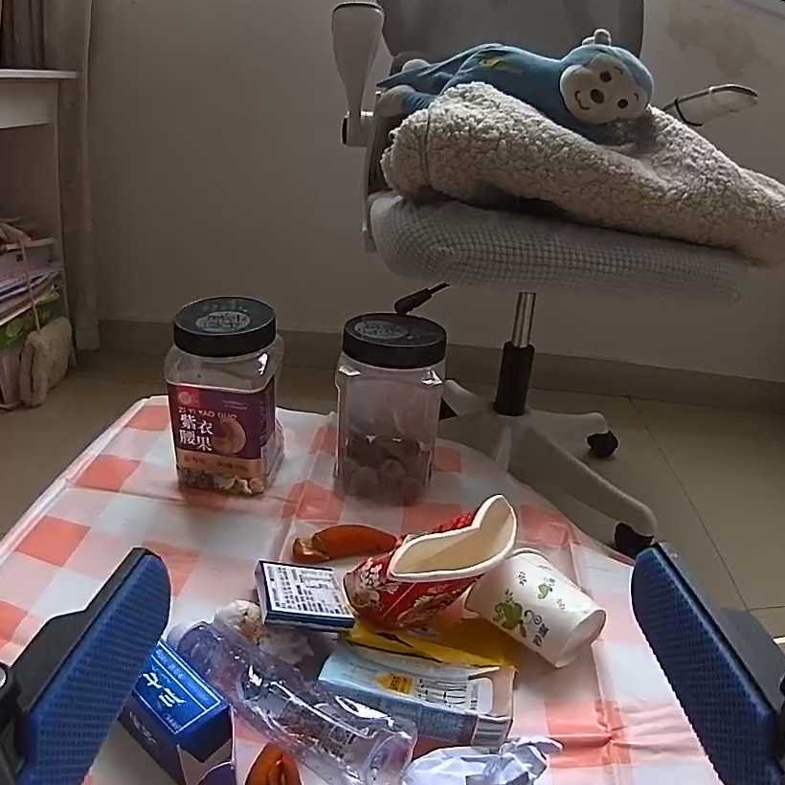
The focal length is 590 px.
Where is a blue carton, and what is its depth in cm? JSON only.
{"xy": [177, 717], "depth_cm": 25.9}
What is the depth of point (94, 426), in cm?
113.4
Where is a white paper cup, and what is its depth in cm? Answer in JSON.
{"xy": [539, 607], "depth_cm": 37.8}
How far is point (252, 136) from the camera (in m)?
1.24
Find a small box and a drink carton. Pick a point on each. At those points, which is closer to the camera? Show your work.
Small box: pixel (304, 594), depth ≈ 37.8 cm
Drink carton: pixel (424, 688), depth ≈ 33.4 cm
Compare the depths: 33.4 < 37.8
Closer to the camera: drink carton
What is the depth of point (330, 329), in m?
1.44
